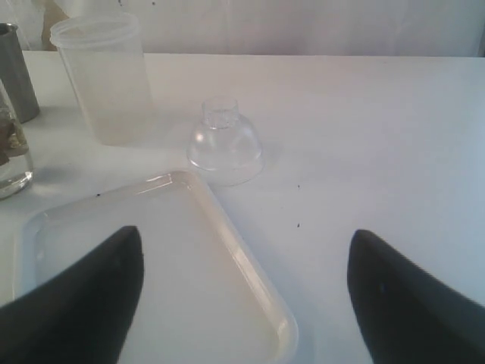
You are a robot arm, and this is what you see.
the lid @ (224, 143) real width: 87 millimeters
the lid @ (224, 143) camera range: 399 millimeters
